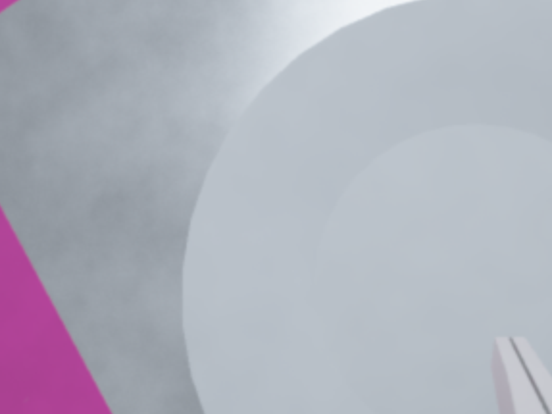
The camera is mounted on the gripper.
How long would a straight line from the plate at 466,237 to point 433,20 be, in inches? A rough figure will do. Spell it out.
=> four inches
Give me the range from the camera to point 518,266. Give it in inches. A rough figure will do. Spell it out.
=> eight inches
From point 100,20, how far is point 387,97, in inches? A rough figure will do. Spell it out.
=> six inches
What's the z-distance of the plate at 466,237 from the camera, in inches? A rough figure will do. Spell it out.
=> eight inches
